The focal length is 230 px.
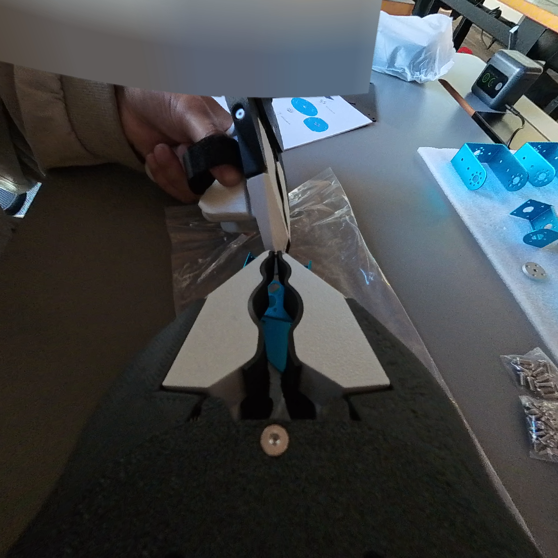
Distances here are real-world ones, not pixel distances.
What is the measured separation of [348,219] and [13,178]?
1.350ft

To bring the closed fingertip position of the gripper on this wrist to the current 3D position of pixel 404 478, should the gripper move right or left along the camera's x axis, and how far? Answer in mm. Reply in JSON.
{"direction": "right", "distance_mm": 25}

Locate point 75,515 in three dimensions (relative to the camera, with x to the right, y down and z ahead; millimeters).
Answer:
(-35, 41, 40)

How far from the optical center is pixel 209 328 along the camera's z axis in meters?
0.08

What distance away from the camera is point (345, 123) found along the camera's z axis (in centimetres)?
33.9

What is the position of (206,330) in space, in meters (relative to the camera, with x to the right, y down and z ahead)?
(-0.025, 0.018, 0.081)

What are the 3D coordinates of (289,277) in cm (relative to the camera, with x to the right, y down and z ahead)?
(0.5, -0.1, 11.0)

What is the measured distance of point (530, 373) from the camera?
18.1 centimetres

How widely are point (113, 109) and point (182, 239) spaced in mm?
111

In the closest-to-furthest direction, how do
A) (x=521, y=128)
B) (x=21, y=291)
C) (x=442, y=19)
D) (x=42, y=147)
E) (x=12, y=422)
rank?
(x=12, y=422)
(x=21, y=291)
(x=42, y=147)
(x=521, y=128)
(x=442, y=19)

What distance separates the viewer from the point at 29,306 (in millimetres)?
168

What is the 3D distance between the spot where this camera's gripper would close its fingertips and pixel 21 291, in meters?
0.19

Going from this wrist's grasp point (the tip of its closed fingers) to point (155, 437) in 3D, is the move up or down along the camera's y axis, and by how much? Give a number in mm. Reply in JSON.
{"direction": "down", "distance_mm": 49}

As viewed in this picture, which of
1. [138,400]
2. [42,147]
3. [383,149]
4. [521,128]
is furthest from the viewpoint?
[521,128]

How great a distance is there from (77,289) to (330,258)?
20.7 centimetres

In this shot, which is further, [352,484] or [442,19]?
[442,19]

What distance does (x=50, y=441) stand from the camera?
0.13 meters

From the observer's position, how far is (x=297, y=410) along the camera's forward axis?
6.11 inches

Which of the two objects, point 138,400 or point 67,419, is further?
point 67,419

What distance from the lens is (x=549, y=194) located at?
0.989ft

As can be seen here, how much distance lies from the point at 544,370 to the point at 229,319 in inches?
9.78

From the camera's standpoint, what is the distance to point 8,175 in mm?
286

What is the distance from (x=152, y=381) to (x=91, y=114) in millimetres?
237

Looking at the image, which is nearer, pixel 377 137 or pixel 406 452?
pixel 406 452

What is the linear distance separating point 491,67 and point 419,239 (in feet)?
1.41

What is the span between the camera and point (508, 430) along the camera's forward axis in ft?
0.54

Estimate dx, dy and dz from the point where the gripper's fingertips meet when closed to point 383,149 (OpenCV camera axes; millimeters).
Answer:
(143, -161, 166)
